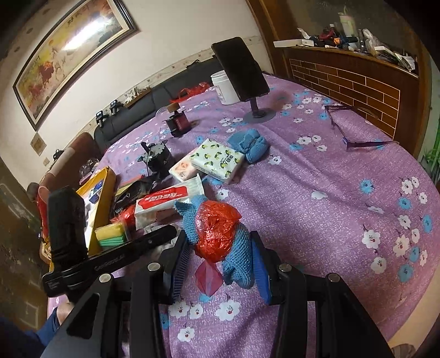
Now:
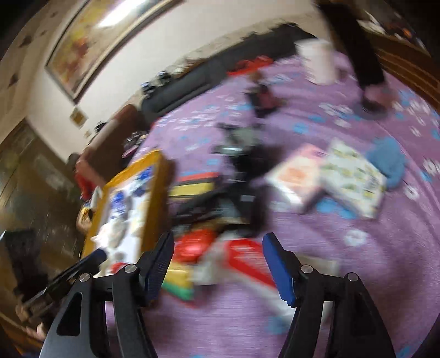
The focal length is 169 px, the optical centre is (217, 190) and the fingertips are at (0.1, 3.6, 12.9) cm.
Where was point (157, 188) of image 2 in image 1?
[107, 192]
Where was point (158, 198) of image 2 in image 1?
[107, 199]
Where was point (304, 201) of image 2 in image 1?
[186, 178]
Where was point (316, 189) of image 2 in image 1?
[194, 170]
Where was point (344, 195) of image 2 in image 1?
[207, 169]
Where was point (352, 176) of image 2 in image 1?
[212, 157]
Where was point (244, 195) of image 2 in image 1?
[154, 181]
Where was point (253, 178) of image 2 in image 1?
[165, 176]
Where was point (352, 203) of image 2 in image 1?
[213, 173]
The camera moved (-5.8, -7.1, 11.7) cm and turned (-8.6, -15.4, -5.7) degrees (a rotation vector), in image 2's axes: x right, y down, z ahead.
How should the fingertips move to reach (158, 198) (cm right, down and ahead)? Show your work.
Match in image 1: (107, 199)
Lens distortion: significant, but it mostly cancels in the depth
With the camera's turn undone = (107, 199) rotated by (8.6, 15.4, 5.7) degrees = (164, 166)
Shift in y = 166 - 198 = -32 px
Pixels from centre = 166 - 190 = -24 px
Depth = (focal length × move down - pixels from centre × move ahead) / shift = (169 × (-7.1) - (-24) × 11.7) / (-32) = (-1199.9 - (-280.8)) / (-32) = -919.1 / (-32) = 28.7 cm
Right of the camera ≈ -10.4 cm
Down from the camera ≈ 1.5 cm
Offset = (right, down, depth) - fingertips = (-10.4, 1.5, 28.7) - (0.1, 3.6, 12.9) = (-10.5, -2.1, 15.8) cm
Between the fingers? no
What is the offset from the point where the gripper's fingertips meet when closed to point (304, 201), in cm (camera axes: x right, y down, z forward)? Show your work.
Match in image 1: (186, 178)
Lens distortion: too large to triangulate
Estimated depth ≈ 14.6 cm
Right of the camera ≈ 8.3 cm
Down from the camera ≈ 1.1 cm
Offset = (right, down, depth) - fingertips = (8.3, 1.1, 14.6) - (0.1, 3.6, 12.9) = (8.2, -2.5, 1.7) cm
Between the fingers? no
